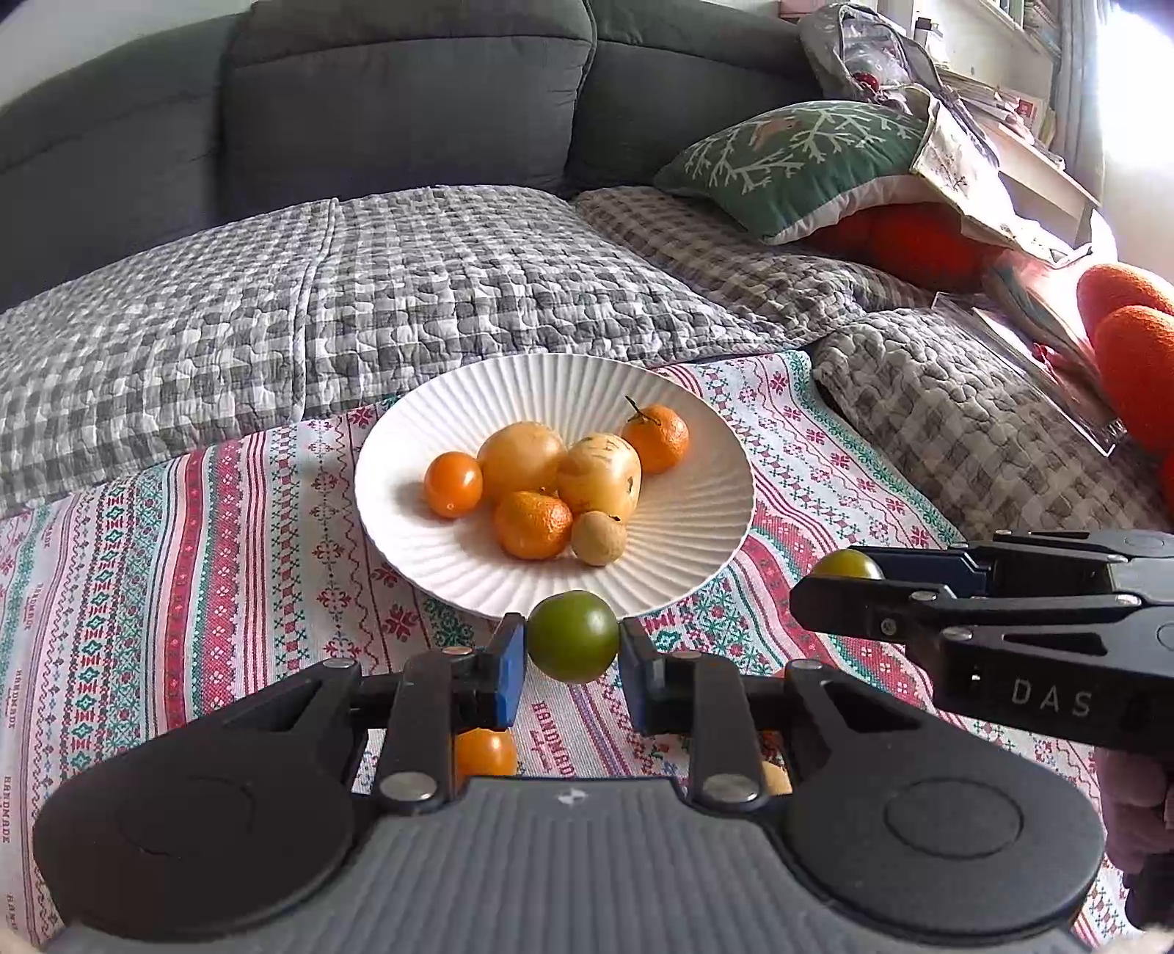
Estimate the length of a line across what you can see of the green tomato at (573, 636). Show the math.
Real size ≈ 2.6 cm
Edges: (573, 591), (573, 682)
Size in pixels = 682 - 591 = 91 px
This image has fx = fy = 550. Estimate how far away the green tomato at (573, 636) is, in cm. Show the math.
Distance = focal length · real size / size in pixels = 550 · 2.6 / 91 = 15.7 cm
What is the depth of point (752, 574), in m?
0.28
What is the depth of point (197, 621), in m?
0.23
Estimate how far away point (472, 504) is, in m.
0.28
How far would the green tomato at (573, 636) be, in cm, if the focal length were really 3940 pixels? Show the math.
Distance = focal length · real size / size in pixels = 3940 · 2.6 / 91 = 112.6 cm
